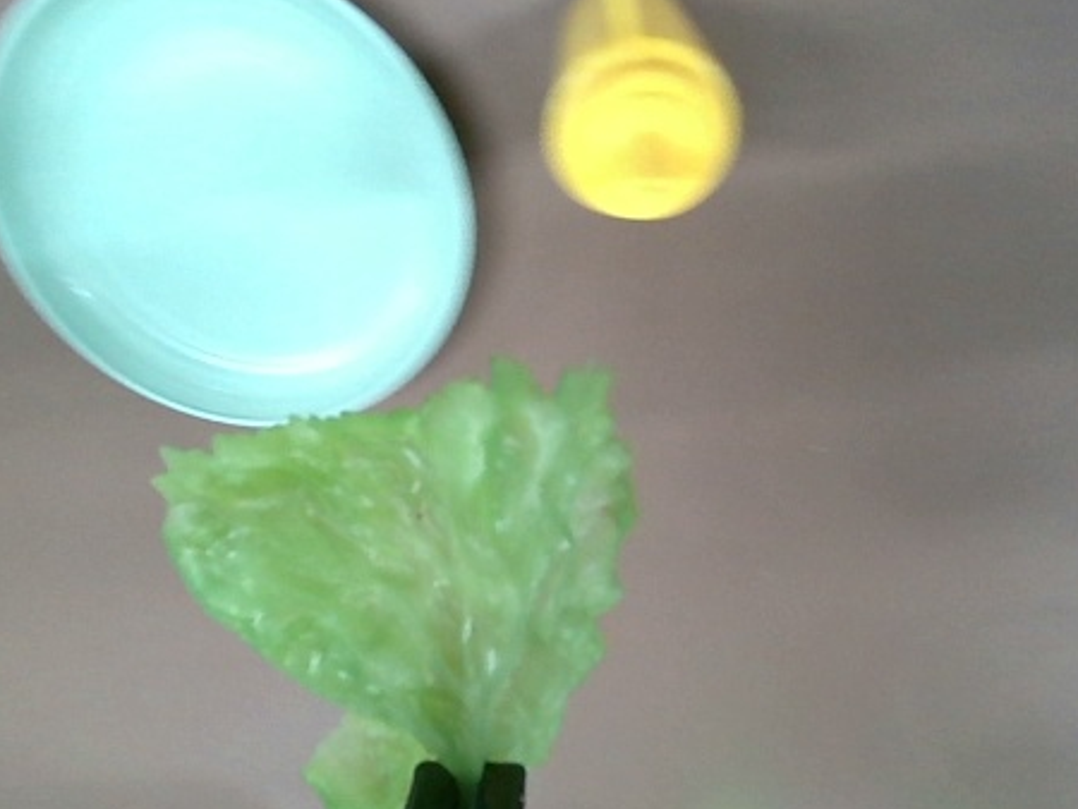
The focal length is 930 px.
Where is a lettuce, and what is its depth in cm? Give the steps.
Pixel: (415, 561)
Edge pixels: (374, 412), (473, 779)
Span in pixels = sqrt((473 - 374)**2 + (779 - 412)**2) = 380 px
Physical span ~ 6.2 cm
Distance = focal length * physical span / span in pixels = 930 * 6.2 / 380 = 15.2 cm
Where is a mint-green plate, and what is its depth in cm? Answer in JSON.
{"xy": [219, 168], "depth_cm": 38.8}
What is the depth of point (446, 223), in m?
0.39
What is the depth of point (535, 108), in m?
0.37
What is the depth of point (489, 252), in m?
0.41
